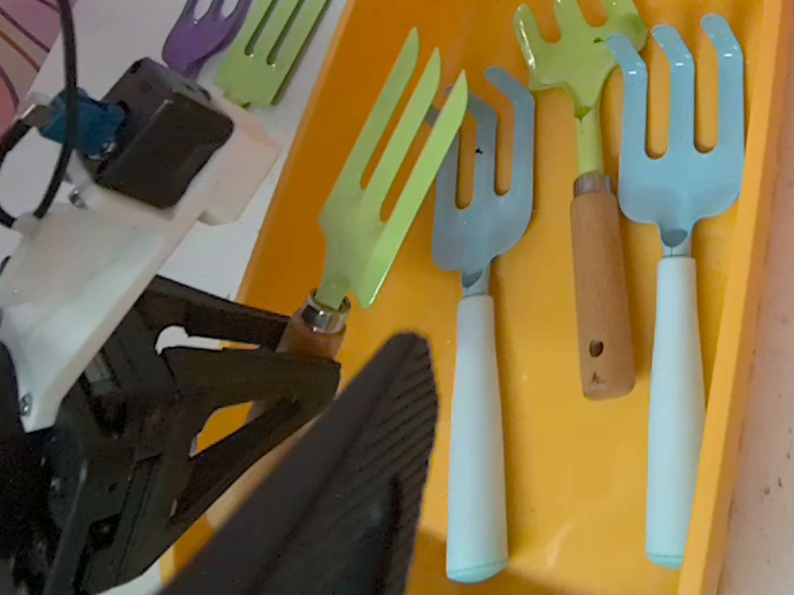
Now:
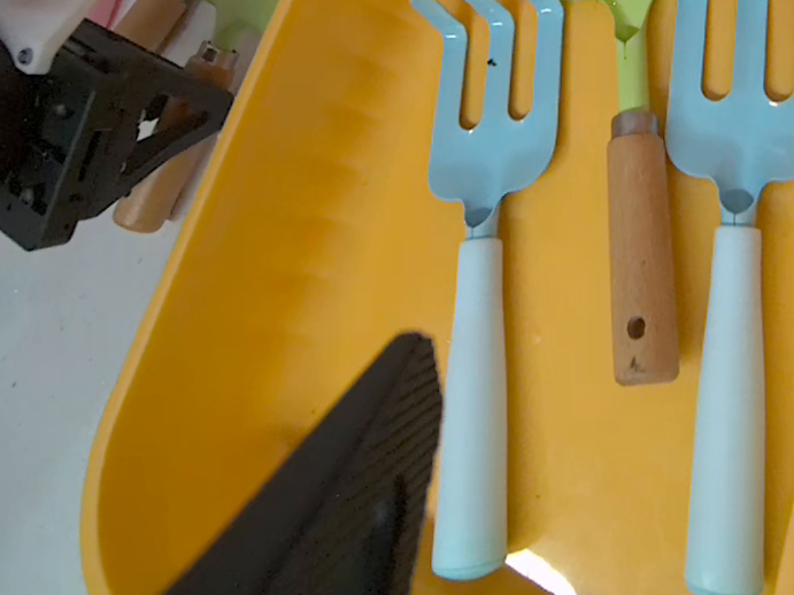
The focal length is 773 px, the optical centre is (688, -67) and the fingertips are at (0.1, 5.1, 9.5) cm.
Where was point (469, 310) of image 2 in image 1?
[468, 357]
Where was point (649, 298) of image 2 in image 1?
[607, 324]
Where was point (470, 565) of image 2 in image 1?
[477, 569]
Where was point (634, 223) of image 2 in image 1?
[592, 264]
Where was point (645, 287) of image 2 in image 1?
[603, 316]
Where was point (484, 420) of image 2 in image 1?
[485, 450]
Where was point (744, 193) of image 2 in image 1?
[680, 231]
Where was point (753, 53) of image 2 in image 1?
[684, 116]
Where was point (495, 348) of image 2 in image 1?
[491, 388]
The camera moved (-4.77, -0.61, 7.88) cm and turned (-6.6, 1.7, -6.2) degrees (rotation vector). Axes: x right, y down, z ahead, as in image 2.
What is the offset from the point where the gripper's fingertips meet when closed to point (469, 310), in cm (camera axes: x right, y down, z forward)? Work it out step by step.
In image 1: (468, 357)
Lens distortion: small, but non-square pixels can throw off triangulation
Depth ≈ 30.2 cm
Right of the camera ≈ -8.5 cm
Down from the camera ≈ 13.7 cm
From the fingertips = (right, down, depth) − fingertips = (-8.5, 13.7, 30.2) − (0.1, 5.1, 9.5) = (-8.6, 8.6, 20.7) cm
Would the fingertips close on that exact spot? no
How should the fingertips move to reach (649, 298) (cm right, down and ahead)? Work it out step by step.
In image 1: (607, 324)
Lens distortion: small
Corrected for the turn = (607, 324) rotated by (6.6, -1.7, 6.2) degrees = (553, 208)
Shift in x = 553 − 649 = -96 px
Pixels from centre = 553 − 688 = -135 px
Depth = (focal length × move right − pixels from centre × move ahead) / shift = (773 × (-4.77) − (-135) × 7.88) / (-96) = (-3687.21 − (-1063.8)) / (-96) = -2623.41 / (-96) = 27.3 cm
Right of the camera ≈ -1.4 cm
Down from the camera ≈ 12.1 cm
From the fingertips = (right, down, depth) − fingertips = (-1.4, 12.1, 27.3) − (0.1, 5.1, 9.5) = (-1.5, 7.0, 17.8) cm
Would the fingertips close on that exact spot? no
